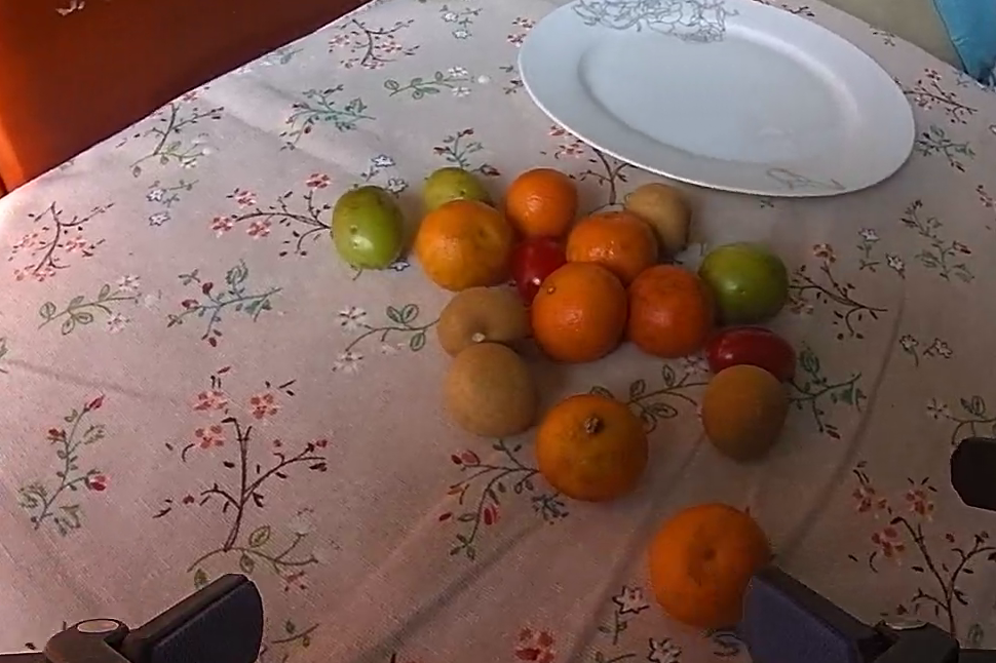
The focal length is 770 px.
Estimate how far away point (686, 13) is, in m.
0.401
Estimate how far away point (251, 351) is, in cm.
25.6
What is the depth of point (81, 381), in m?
0.244
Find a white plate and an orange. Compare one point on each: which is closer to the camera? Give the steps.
White plate: pixel (720, 90), depth ≈ 36.0 cm
Orange: pixel (709, 554), depth ≈ 18.7 cm
Comparison: 18.7 < 36.0
Closer: orange
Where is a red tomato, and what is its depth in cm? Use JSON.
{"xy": [749, 346], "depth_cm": 24.1}
